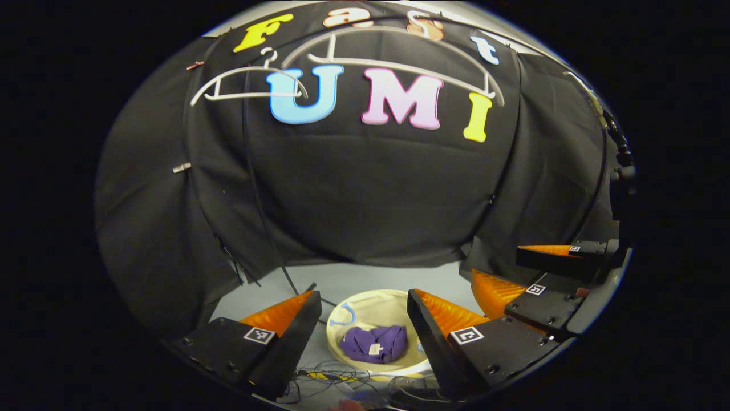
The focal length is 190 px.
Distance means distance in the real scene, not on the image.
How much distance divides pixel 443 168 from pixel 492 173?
343 millimetres

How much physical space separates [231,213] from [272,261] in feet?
1.501

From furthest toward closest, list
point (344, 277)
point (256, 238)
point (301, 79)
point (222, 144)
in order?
point (344, 277) > point (256, 238) > point (222, 144) > point (301, 79)

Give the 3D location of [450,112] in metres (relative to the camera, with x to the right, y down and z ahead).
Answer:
(0.357, -0.456, 0.609)

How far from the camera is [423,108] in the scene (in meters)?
0.597

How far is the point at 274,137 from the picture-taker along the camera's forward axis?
0.627 m

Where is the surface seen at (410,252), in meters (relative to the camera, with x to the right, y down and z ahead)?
(0.288, 0.313, 1.099)

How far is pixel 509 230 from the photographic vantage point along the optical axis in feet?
2.680

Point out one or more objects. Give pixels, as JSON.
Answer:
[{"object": "laundry hamper", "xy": [365, 302]}, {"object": "crumpled purple garment", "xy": [376, 342]}]

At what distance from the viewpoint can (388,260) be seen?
1.115 meters

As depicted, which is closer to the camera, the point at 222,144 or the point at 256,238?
the point at 222,144

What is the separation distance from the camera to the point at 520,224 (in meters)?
0.770

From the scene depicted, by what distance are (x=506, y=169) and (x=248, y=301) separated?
1863 mm

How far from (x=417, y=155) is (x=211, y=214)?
1.109 m

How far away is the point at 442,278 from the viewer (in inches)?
44.38

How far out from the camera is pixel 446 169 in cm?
77.1

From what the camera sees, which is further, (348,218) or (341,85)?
(348,218)

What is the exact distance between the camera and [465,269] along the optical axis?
1115mm
